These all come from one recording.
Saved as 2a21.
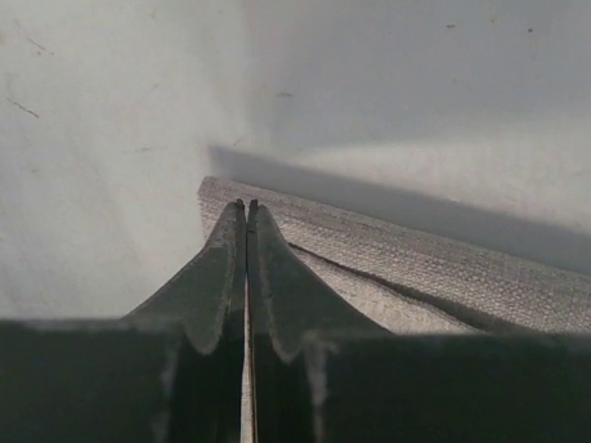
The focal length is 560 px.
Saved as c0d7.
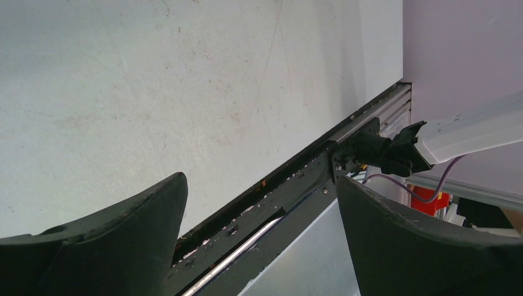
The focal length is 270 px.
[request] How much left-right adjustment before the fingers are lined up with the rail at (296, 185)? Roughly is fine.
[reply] 0.06 m to the right
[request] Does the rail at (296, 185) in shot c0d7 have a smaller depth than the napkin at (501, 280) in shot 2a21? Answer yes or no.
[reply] no
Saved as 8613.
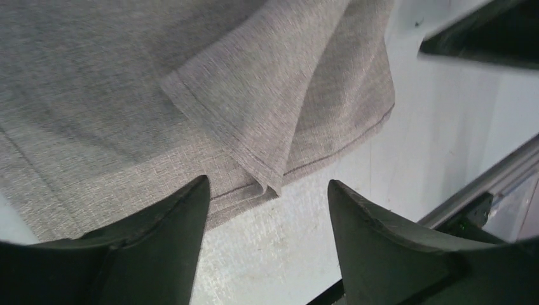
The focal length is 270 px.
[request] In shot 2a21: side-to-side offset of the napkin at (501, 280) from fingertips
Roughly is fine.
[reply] 0.06 m to the right
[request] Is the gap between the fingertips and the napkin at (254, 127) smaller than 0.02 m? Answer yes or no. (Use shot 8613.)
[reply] no
